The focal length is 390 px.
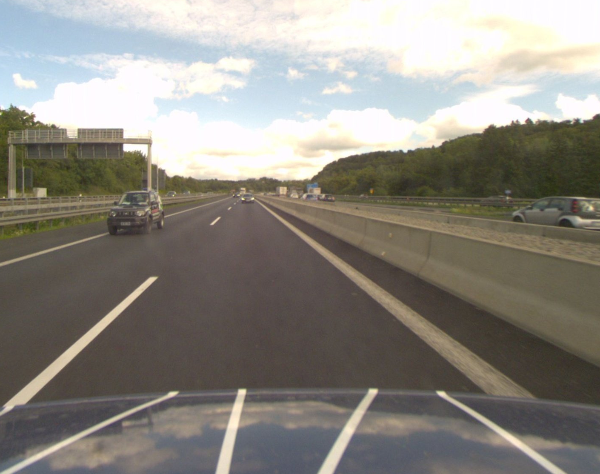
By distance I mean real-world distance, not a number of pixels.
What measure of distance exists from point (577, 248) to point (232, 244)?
848 centimetres

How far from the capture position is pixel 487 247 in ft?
24.3

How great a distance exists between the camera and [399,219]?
46.7ft

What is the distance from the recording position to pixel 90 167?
67131mm

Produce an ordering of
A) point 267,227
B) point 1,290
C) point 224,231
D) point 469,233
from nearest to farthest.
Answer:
point 1,290, point 469,233, point 224,231, point 267,227

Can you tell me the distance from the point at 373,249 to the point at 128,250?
7.02 m

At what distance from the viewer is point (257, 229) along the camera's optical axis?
17.0 m

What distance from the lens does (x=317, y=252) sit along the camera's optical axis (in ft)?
35.0

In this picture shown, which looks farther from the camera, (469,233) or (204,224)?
(204,224)

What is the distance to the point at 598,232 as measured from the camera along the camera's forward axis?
14845mm

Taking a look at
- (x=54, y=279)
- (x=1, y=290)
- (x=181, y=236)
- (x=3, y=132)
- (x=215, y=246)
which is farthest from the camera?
(x=3, y=132)

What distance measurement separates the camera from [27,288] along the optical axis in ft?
21.4

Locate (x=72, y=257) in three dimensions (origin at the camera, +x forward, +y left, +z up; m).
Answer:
(9.74, 6.22, -0.58)

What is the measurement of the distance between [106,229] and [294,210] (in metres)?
12.1

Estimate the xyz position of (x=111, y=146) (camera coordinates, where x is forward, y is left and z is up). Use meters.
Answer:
(41.96, 22.58, 10.65)

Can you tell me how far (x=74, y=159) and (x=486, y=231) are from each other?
70.1m

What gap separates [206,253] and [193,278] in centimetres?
296

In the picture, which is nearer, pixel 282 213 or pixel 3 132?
pixel 282 213

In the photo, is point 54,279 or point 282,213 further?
point 282,213

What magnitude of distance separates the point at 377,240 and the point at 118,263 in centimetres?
622

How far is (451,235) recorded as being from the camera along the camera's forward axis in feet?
31.0

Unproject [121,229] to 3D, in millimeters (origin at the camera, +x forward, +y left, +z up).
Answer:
(13819, 6839, 263)

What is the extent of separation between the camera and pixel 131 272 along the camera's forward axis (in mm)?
7959
